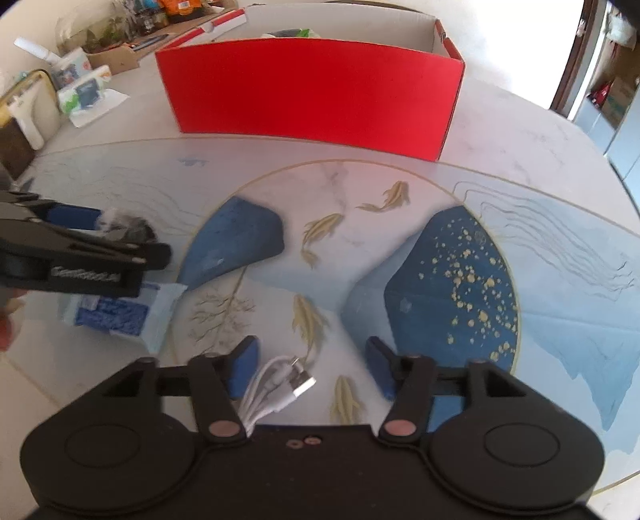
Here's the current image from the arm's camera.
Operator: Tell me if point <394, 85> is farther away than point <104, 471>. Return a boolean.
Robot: true
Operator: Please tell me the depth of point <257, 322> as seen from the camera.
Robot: ~16.7 centimetres
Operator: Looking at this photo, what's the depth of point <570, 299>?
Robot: ~17.3 centimetres
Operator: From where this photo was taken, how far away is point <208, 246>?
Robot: ~19.3 centimetres
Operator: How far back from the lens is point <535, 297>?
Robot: ~18.1 centimetres
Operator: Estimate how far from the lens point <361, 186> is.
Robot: ~22.2 centimetres
